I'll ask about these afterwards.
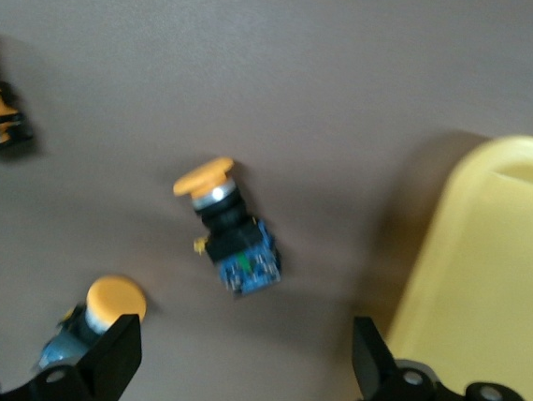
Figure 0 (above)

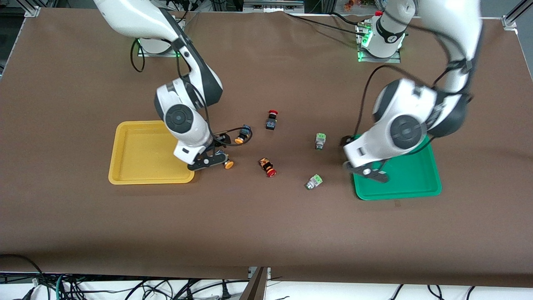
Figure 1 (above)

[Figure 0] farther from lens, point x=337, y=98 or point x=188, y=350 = point x=188, y=350
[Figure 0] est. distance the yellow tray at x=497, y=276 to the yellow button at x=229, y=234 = 17.2 centimeters
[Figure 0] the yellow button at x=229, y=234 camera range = 20.3 centimeters
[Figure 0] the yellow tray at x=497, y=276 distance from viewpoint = 22.7 centimeters
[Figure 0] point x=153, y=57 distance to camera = 21.3 centimeters
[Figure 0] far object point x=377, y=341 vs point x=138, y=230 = point x=138, y=230
